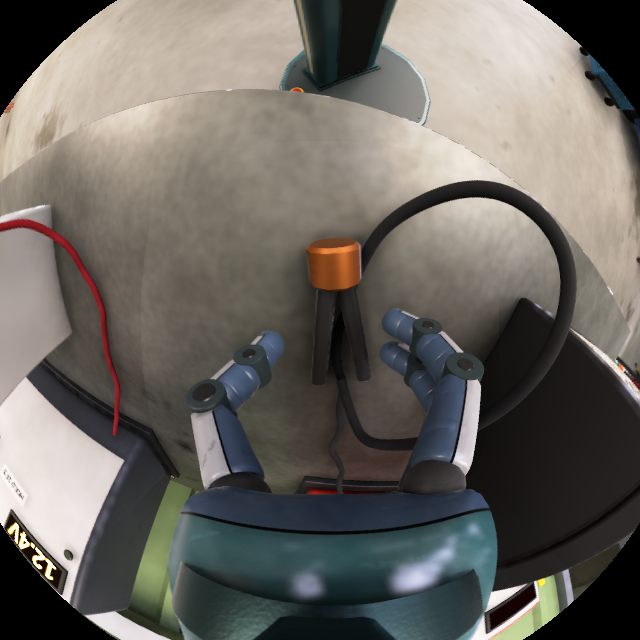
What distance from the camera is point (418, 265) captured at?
0.130m

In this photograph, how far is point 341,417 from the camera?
0.183 m

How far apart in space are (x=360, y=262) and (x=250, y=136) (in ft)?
0.321

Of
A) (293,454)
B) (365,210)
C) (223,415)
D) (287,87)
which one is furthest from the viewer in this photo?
(287,87)

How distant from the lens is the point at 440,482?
35mm

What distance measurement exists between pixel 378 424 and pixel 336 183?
209 mm

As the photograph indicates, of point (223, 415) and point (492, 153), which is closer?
point (223, 415)

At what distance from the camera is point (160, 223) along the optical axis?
0.121 m

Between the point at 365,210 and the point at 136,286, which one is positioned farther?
the point at 136,286

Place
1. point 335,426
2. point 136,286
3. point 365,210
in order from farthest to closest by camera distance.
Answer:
point 335,426 > point 136,286 > point 365,210

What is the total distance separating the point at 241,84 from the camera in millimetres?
601

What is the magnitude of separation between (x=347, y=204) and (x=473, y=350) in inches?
5.94

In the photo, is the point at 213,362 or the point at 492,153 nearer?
the point at 213,362

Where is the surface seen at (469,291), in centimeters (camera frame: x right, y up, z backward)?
(10.5, 2.0, -13.6)

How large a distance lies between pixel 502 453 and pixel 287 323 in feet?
0.617

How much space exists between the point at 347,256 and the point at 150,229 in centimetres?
13.9

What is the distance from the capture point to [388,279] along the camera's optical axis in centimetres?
13.6

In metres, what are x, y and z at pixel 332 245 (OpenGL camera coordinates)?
(0.006, 0.035, -0.105)

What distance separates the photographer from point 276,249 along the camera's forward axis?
0.130 m

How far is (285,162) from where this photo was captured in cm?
10.5

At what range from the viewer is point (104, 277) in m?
0.140

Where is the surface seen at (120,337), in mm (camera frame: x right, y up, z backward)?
(-206, -18, -172)

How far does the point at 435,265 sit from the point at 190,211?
0.525 ft
